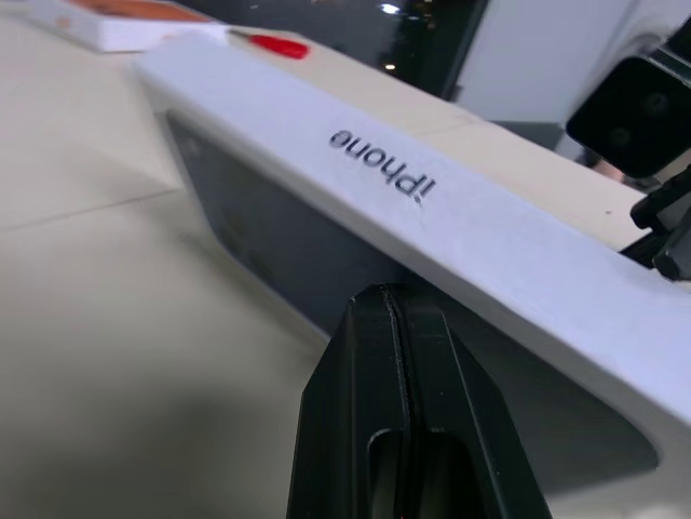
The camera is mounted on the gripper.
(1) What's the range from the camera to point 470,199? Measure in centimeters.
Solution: Roughly 9.5cm.
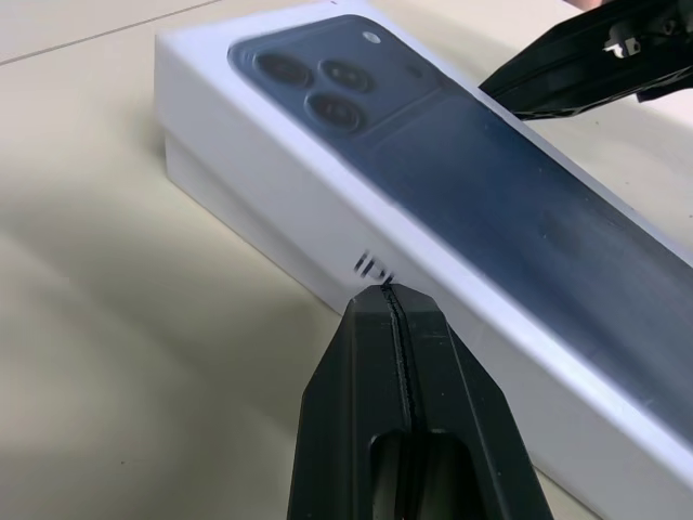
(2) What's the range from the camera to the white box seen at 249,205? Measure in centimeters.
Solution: Roughly 11.0cm.
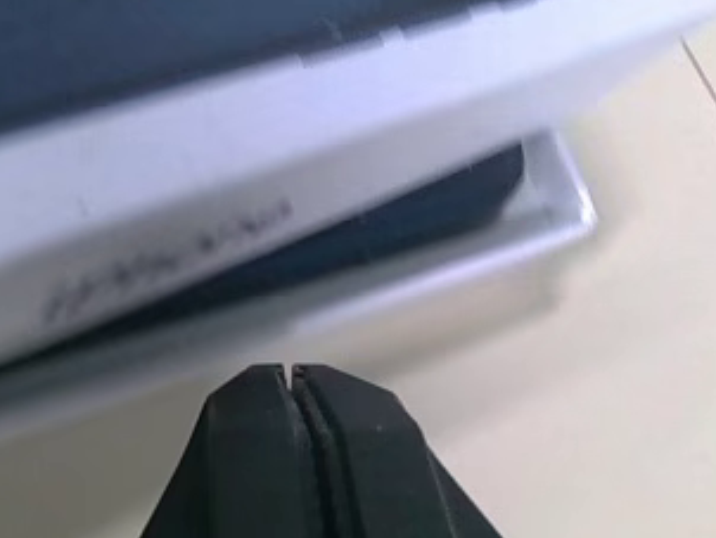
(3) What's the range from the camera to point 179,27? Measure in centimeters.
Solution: Roughly 9.0cm.
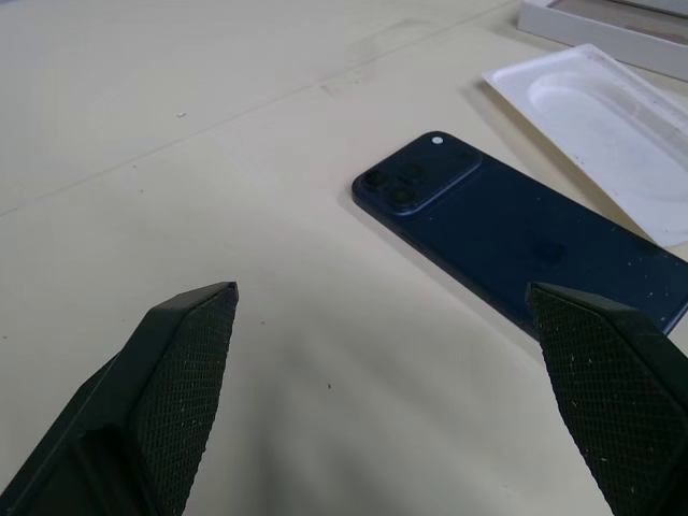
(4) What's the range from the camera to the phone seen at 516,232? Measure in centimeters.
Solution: Roughly 19.7cm.
